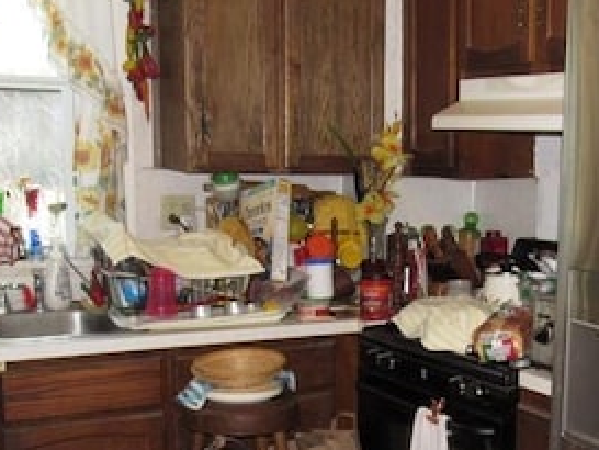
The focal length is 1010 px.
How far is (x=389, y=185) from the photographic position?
141 inches

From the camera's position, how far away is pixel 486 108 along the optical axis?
111 inches

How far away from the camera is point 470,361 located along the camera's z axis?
2618mm

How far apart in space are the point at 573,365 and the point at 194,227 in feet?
6.55

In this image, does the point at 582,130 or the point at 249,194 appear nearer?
the point at 582,130

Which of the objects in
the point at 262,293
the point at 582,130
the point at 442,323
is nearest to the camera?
the point at 582,130

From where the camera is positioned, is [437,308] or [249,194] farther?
[249,194]

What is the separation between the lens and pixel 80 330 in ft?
10.8

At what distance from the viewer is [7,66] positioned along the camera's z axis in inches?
137

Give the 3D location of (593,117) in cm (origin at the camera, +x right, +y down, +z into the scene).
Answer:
(53, -20, 181)

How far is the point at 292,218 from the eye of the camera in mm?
3567

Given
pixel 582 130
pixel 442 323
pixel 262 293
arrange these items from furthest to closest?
1. pixel 262 293
2. pixel 442 323
3. pixel 582 130

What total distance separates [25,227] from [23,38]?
601 mm

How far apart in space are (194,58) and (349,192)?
78cm

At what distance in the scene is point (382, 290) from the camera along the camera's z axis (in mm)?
3212

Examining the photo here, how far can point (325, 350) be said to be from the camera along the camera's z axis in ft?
10.5

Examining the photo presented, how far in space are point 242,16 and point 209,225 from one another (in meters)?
0.72

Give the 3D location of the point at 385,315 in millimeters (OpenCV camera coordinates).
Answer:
(270, 284, 3187)

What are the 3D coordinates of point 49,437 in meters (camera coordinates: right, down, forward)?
(-0.68, 0.59, 2.87)

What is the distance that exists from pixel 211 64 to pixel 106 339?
3.19 feet

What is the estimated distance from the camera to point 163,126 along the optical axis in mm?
3548

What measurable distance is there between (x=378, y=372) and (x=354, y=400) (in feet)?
0.68
